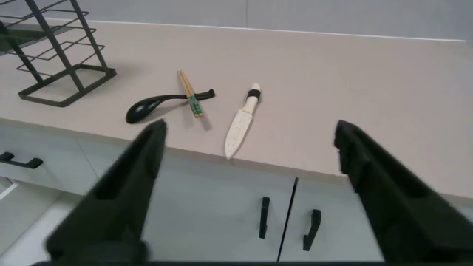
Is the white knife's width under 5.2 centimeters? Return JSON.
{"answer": true}
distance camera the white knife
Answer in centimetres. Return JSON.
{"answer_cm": 37.7}
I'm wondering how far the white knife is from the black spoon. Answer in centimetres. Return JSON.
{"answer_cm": 15.4}
